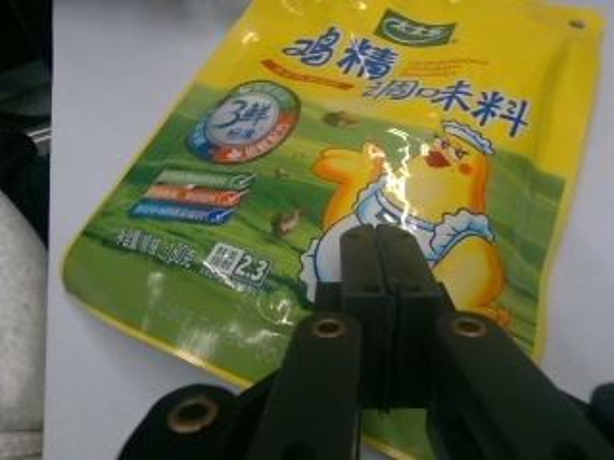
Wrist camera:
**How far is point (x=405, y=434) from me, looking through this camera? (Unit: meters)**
0.082 m.

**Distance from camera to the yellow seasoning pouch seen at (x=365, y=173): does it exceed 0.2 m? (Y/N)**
N.

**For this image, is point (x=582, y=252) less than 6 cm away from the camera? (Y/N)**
N.

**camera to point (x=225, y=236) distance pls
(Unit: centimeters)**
12.8 cm.

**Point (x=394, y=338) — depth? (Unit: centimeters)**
7.5 cm.

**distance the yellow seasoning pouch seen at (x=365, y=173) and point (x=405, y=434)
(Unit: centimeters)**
7.4 cm.

